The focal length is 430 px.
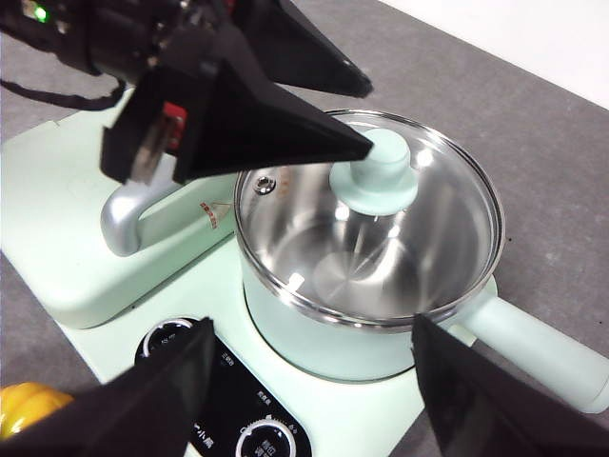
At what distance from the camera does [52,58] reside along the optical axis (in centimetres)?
55.5

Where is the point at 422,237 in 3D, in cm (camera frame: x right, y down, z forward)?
(7.6, 0.7, 29.5)

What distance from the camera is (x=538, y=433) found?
0.223 feet

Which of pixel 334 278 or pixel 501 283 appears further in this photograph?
pixel 501 283

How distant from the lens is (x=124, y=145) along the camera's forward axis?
0.489 feet

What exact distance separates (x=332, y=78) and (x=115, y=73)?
0.10 metres

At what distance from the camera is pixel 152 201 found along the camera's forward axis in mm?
272

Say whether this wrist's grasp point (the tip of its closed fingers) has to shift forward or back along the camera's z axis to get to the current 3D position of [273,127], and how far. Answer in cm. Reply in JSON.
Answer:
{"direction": "forward", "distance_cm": 3.6}

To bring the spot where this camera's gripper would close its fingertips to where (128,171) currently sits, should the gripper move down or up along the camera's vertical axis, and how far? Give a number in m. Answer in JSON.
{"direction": "up", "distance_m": 0.049}

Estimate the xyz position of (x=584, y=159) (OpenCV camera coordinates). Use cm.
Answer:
(32.1, -8.0, 50.7)

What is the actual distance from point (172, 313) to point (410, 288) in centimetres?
16.6

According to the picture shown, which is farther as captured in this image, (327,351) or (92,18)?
(327,351)

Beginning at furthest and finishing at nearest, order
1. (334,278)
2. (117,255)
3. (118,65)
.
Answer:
(334,278), (117,255), (118,65)

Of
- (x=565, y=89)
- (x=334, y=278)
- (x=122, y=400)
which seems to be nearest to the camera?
(x=122, y=400)

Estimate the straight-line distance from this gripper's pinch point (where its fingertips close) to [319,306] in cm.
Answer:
8.7

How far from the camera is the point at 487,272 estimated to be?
0.742ft

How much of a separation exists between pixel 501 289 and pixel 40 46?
38.0cm

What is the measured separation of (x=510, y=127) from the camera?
53.5cm

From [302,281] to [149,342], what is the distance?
0.351 feet

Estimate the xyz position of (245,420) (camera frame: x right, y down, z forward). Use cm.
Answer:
(-3.9, 11.5, 25.5)

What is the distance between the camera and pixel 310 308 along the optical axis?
210 mm

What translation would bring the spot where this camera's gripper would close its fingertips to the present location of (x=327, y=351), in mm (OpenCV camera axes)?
(8, 40, 117)

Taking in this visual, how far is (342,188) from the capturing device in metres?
0.23

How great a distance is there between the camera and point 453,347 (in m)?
0.10

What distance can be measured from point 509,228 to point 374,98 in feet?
0.78

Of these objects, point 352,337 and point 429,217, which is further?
point 429,217

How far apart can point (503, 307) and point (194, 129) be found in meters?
0.19
